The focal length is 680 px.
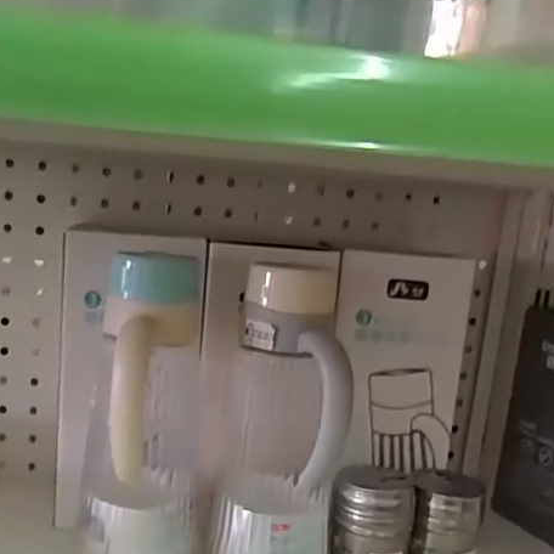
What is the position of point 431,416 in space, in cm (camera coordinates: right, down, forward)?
(11.2, 10.2, 50.0)

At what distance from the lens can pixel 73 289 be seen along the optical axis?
17.90 inches

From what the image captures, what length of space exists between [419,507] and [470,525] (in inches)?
1.36

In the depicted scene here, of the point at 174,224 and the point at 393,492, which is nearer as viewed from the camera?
the point at 393,492

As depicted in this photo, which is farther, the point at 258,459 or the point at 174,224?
the point at 174,224

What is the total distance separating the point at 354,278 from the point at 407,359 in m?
0.071

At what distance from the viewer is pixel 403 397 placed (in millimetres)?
497

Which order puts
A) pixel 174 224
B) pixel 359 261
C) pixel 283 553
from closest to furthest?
1. pixel 283 553
2. pixel 359 261
3. pixel 174 224

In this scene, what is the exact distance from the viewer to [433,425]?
50.0cm

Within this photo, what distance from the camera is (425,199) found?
0.591m

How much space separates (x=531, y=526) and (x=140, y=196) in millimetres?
414

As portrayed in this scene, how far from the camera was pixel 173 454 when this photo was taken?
0.438 meters

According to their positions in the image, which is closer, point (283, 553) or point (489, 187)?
point (283, 553)

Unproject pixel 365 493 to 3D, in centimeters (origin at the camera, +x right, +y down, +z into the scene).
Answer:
(5.6, 13.7, 42.7)

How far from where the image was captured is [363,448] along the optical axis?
0.491 metres

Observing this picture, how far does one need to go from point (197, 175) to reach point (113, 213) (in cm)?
7.4

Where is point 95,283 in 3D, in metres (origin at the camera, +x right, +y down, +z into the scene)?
(-0.123, 0.005, 0.454)

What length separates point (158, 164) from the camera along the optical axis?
0.549 m

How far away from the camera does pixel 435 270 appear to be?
0.490 m

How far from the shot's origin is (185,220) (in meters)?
0.558

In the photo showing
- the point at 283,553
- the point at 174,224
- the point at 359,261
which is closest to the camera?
the point at 283,553

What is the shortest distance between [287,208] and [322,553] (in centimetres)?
27.8

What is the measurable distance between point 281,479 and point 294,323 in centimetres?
11.2
